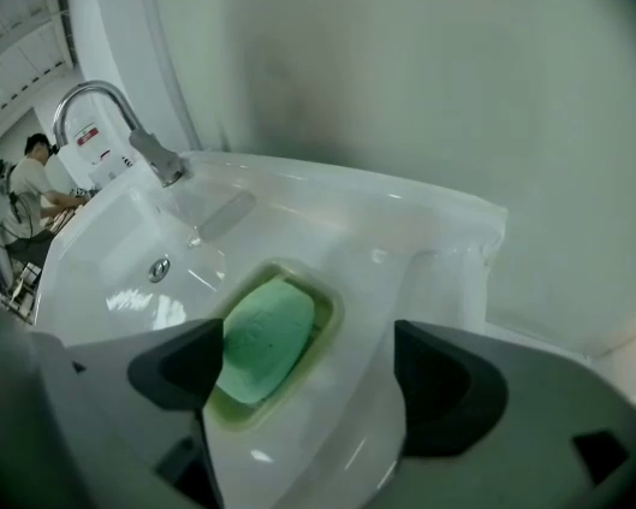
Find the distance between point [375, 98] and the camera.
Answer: Close to 18.4 centimeters.
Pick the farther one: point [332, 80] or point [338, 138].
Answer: That's point [338, 138].
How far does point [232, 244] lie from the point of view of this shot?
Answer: Roughly 19.1 centimeters from the viewpoint.
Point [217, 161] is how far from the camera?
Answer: 24.3 centimeters.
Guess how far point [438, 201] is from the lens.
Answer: That's 13.0 centimeters.
